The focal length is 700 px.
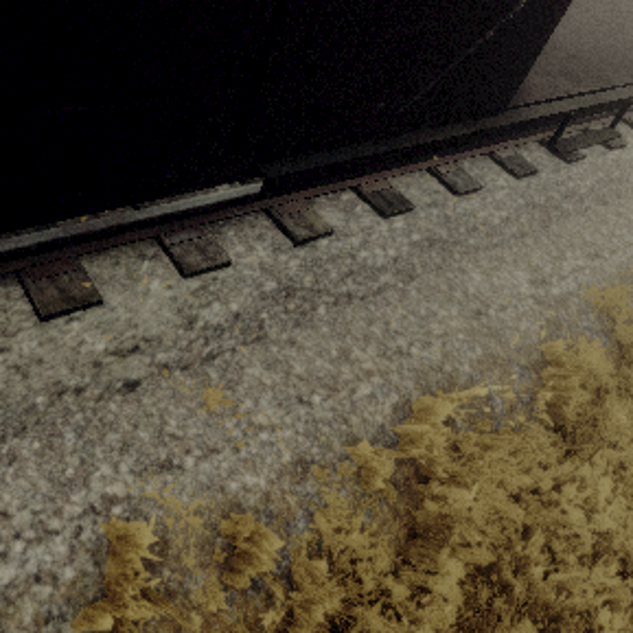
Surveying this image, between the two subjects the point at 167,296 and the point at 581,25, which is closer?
the point at 167,296

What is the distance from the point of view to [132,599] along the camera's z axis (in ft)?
11.4

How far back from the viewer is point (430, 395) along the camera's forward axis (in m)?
5.20

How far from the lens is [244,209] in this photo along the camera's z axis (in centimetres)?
537

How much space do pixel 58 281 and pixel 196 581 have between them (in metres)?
1.90

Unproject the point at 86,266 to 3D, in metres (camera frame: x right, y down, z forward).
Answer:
(-1.54, -0.34, 4.51)

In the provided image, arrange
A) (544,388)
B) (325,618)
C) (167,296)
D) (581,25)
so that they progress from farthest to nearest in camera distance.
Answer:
(581,25) → (544,388) → (167,296) → (325,618)

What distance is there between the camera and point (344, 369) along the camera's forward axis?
497 centimetres

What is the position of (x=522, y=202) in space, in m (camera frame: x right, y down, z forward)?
(2.01, -1.18, 7.19)

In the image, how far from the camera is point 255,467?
423 centimetres

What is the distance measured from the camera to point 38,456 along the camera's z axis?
375 cm

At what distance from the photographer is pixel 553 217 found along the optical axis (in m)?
7.37

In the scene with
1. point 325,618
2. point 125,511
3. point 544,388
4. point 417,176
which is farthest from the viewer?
point 417,176

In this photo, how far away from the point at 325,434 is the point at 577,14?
6.05 meters

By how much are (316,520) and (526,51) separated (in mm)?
3338

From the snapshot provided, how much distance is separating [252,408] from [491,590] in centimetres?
192

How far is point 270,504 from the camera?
421 centimetres

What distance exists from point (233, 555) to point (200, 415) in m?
0.79

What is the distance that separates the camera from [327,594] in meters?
4.07

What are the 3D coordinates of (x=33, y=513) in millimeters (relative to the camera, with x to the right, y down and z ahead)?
(-1429, 963, 3553)

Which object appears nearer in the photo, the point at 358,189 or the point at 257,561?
the point at 257,561

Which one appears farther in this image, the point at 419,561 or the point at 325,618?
the point at 419,561

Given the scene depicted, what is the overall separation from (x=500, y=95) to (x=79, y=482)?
3.78m
